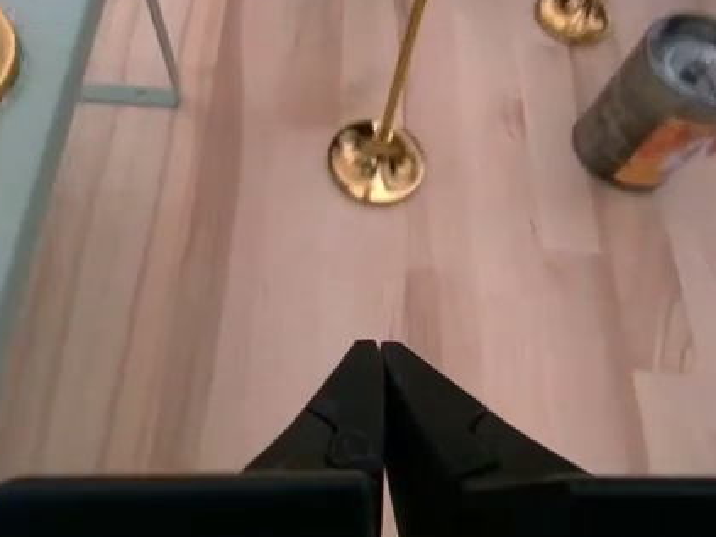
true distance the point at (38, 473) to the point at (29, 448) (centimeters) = 1.4
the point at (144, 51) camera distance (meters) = 0.399
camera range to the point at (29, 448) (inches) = 10.9
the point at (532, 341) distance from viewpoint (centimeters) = 34.3
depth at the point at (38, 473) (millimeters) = 275
